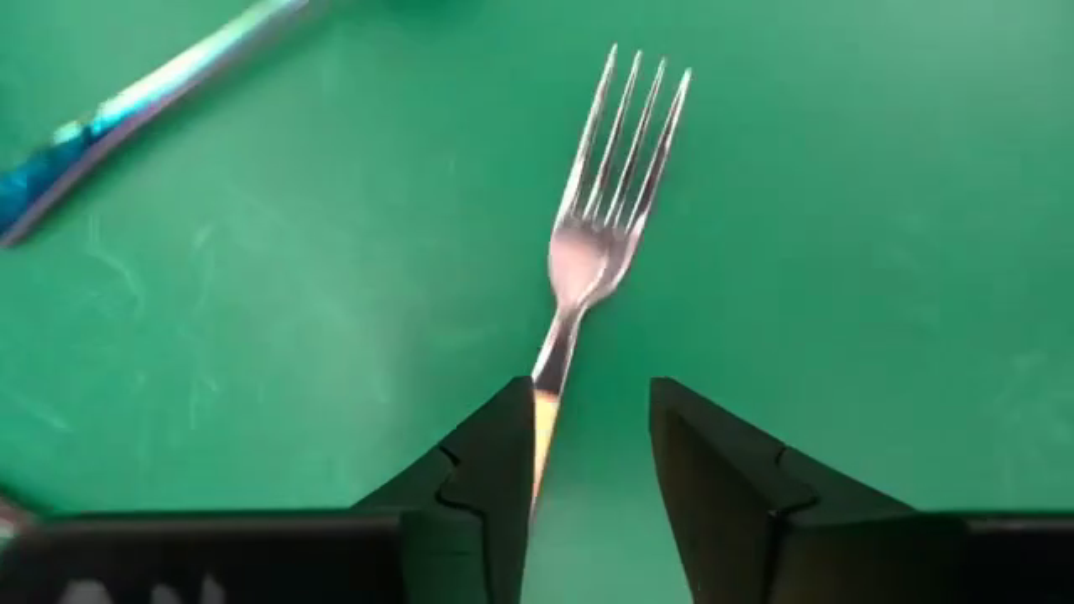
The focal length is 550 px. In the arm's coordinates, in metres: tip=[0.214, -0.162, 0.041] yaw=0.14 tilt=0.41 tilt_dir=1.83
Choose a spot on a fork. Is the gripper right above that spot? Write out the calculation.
Fork: at (598, 218)
Where the gripper would land: (588, 387)
Offset right in the picture ≈ 0.003 m
Offset up in the picture ≈ 0.045 m
Picture right, in the arm's axes = (cos(yaw), sin(yaw)) = (cos(0.14), sin(0.14)) = (0.990, 0.140)
Picture up, in the arm's axes = (-sin(yaw), cos(yaw)) = (-0.140, 0.990)
Move = offset right * picture right + offset up * picture up = 0.003 * (0.990, 0.140) + 0.045 * (-0.140, 0.990) = (-0.003, 0.045) m
Target = tip + move = (0.214, -0.162) + (-0.003, 0.045) = (0.211, -0.117) m
Distance to move = sqrt((-0.003)^2 + 0.045^2) = 0.045 m
Lined up (within 0.02 m)? 0.045 >= 0.02, so no
